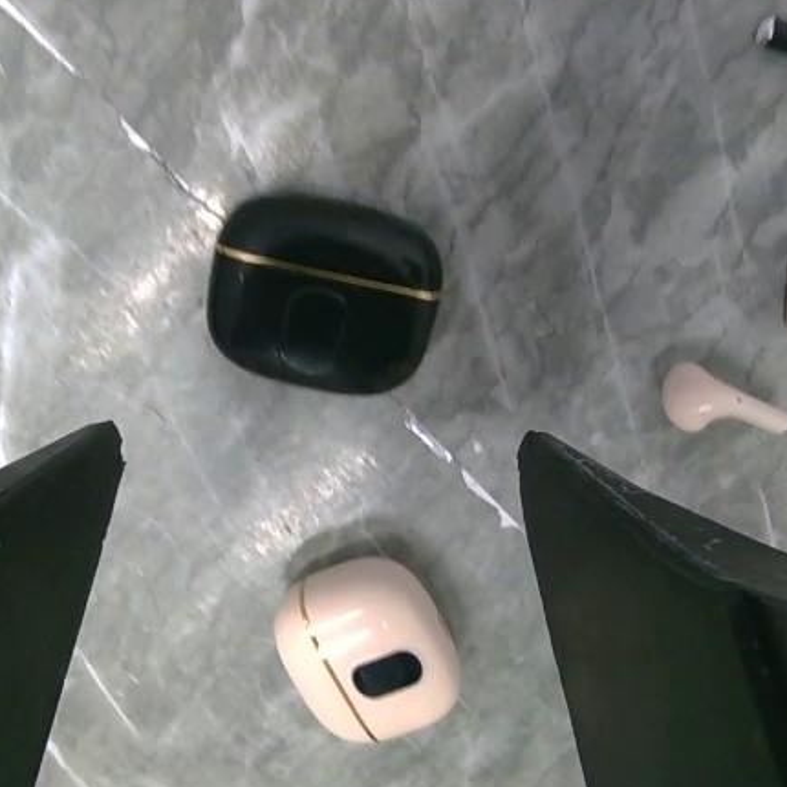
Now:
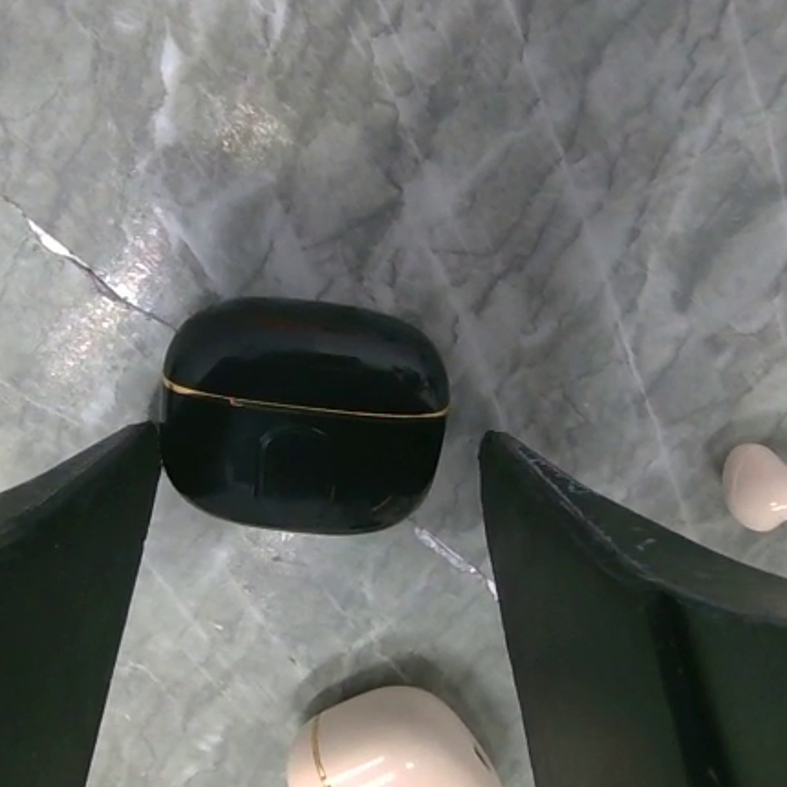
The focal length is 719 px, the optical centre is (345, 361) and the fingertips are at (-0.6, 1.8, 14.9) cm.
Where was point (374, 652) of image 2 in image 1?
[359, 529]
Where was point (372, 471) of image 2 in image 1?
[376, 335]
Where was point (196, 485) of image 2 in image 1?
[230, 337]
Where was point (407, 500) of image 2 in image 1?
[400, 369]
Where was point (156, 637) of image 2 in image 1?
[174, 498]
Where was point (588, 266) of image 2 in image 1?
[564, 197]
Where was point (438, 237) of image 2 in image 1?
[445, 161]
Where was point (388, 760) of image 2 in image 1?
[367, 616]
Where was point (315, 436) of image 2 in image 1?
[333, 298]
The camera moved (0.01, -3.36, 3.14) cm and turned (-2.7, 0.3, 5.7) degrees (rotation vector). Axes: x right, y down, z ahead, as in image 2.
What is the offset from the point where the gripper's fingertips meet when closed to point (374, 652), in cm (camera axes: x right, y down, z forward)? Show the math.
In image 1: (359, 529)
Lens distortion: small
Corrected for the turn = (359, 529) rotated by (2.7, -0.3, -5.7) degrees = (370, 492)
Shift in y = 492 - 652 = -160 px
Pixels from centre = 492 - 361 = 131 px
Depth = (focal length · move down - pixels from centre · move ahead) / shift = (719 · (-3.36) - 131 · 3.14) / (-160) = (-2415.84 - 411.34) / (-160) = -2827.18 / (-160) = 17.7 cm
Right of the camera = (x - centre x) · depth / focal length = (374 - 345) · 17.7 / 719 = 0.7 cm
Down from the camera = (y - centre y) · depth / focal length = (652 - 361) · 17.7 / 719 = 7.2 cm
Offset = (right, down, depth) - fingertips = (0.7, 7.2, 17.7) - (-0.6, 1.8, 14.9) = (1.3, 5.4, 2.8) cm
Would closing now pinch that exact spot? no
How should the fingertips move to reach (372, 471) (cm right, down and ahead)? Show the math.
In image 1: (376, 335)
Lens distortion: small
Corrected for the turn = (376, 335) rotated by (2.7, -0.3, -5.7) degrees = (368, 298)
Shift in y = 298 - 471 = -173 px
Pixels from centre = 298 - 361 = -63 px
Depth = (focal length · move down - pixels from centre · move ahead) / shift = (719 · (-3.36) - (-63) · 3.14) / (-173) = (-2415.84 - (-197.82)) / (-173) = -2218.02 / (-173) = 12.8 cm
Right of the camera = (x - centre x) · depth / focal length = (372 - 345) · 12.8 / 719 = 0.5 cm
Down from the camera = (y - centre y) · depth / focal length = (471 - 361) · 12.8 / 719 = 2.0 cm
Offset = (right, down, depth) - fingertips = (0.5, 2.0, 12.8) - (-0.6, 1.8, 14.9) = (1.1, 0.2, -2.1) cm
Would closing now pinch that exact spot? maybe
